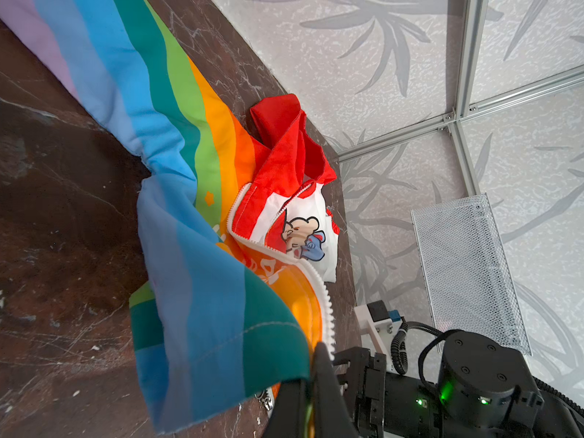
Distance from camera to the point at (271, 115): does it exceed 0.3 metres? yes
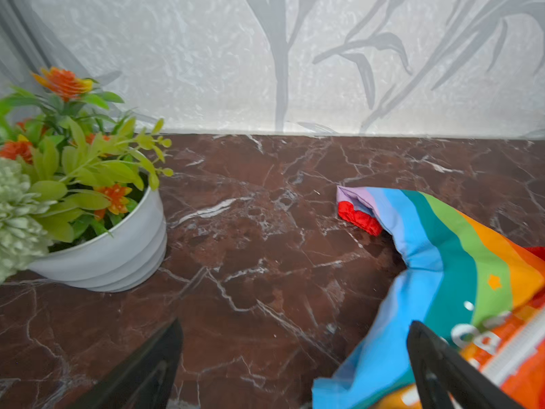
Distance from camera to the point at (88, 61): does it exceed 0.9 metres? no
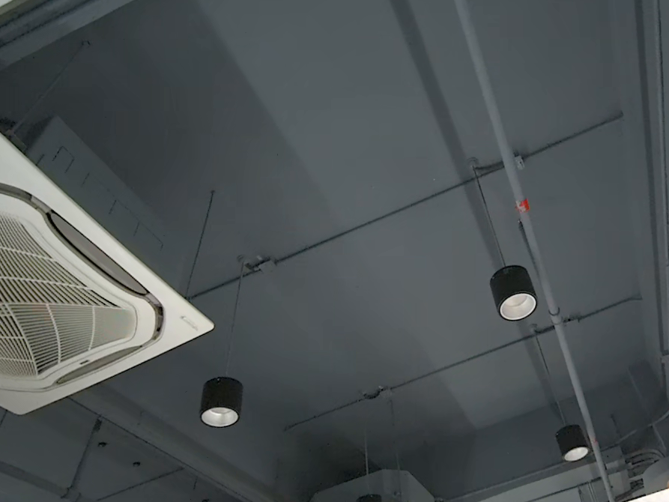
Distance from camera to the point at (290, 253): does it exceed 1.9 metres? yes
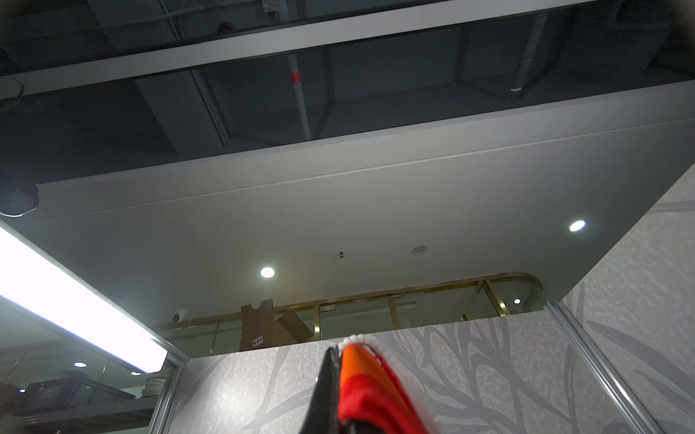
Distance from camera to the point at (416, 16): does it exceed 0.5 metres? yes
